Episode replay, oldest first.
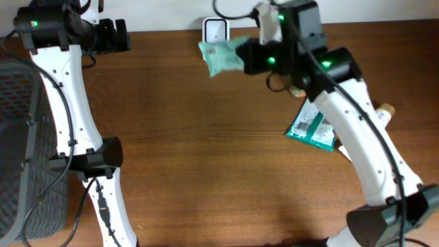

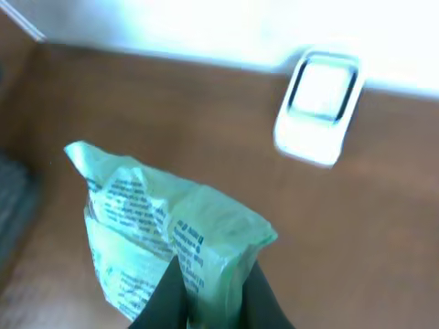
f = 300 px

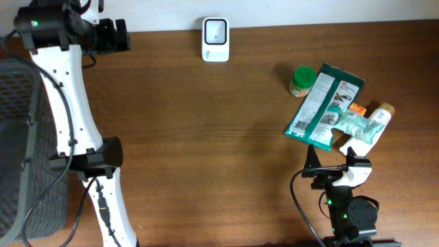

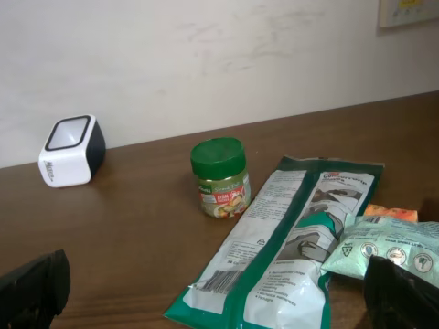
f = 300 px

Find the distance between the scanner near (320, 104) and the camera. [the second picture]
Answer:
Looks like 38.6 cm.
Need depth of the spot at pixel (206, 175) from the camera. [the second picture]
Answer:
47.8 cm.
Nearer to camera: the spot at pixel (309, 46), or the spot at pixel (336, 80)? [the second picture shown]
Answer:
Going with the spot at pixel (336, 80).
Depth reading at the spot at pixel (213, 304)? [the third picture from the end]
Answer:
Roughly 6.8 cm from the viewpoint.
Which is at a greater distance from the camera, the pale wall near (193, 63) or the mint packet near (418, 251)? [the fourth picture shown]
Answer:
The pale wall, it's more distant.
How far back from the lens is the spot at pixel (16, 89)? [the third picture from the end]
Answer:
I'd estimate 76.0 cm.
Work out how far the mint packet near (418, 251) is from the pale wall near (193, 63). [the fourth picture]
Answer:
Just about 47.6 cm.
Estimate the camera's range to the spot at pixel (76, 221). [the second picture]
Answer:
Maybe 52.0 cm.
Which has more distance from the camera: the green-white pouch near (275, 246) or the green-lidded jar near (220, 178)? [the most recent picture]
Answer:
The green-lidded jar, by depth.
